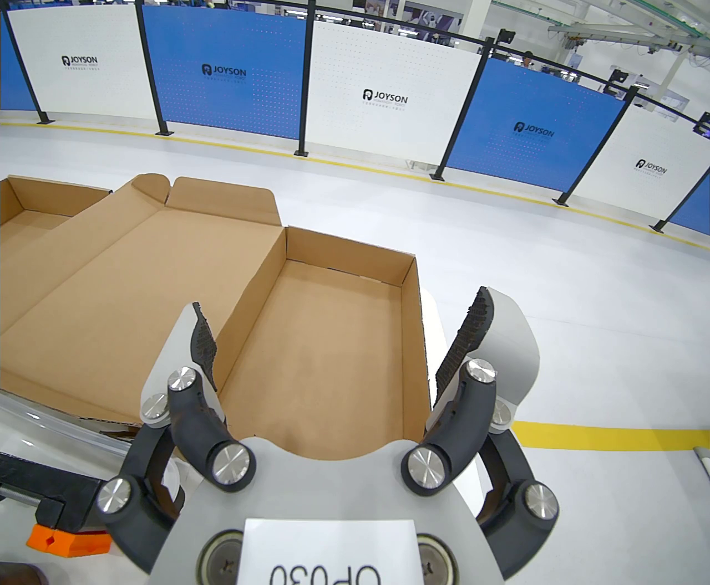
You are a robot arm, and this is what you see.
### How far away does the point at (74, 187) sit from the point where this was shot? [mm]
413 millimeters

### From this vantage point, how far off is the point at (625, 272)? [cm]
172.3 centimeters

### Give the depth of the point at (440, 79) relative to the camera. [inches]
69.1 inches

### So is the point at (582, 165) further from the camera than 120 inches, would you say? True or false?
false

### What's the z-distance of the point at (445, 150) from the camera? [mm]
2069 millimeters

